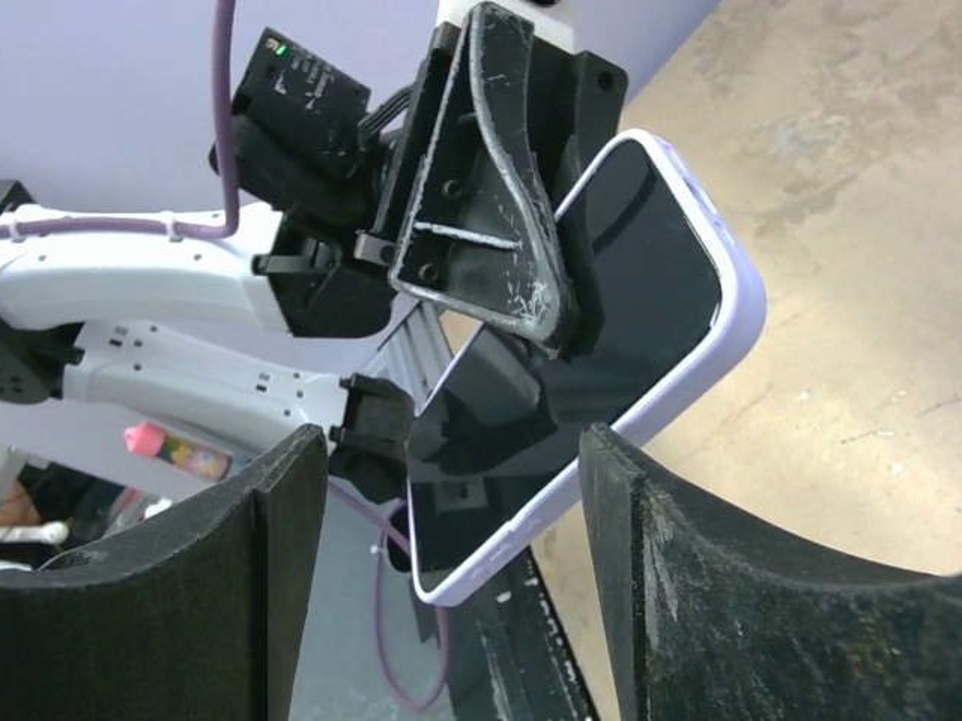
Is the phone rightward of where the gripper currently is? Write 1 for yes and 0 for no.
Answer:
1
